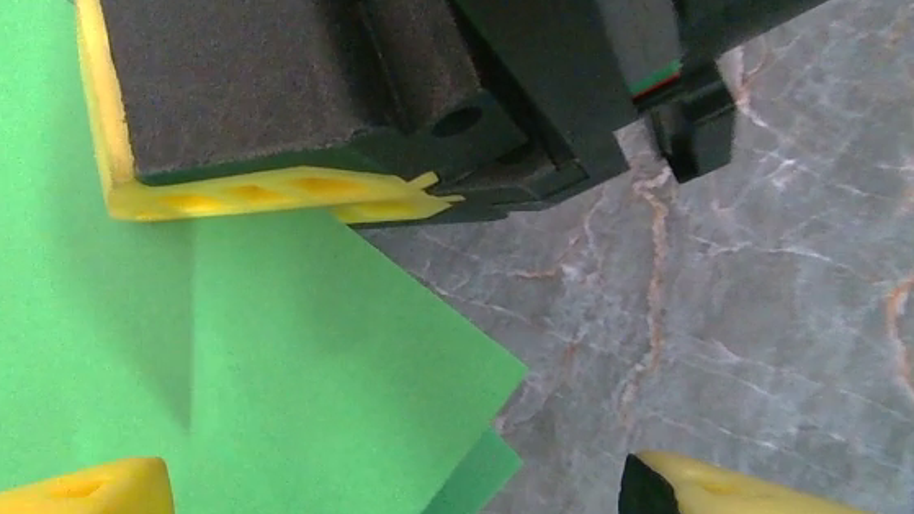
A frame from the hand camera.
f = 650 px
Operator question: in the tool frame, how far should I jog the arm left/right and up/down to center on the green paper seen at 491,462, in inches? 0.8 inches to the right; 1.0 inches down
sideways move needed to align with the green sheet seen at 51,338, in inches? 2.6 inches to the left
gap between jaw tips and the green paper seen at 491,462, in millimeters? about 44 millimeters
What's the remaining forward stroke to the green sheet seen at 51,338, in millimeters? about 34 millimeters
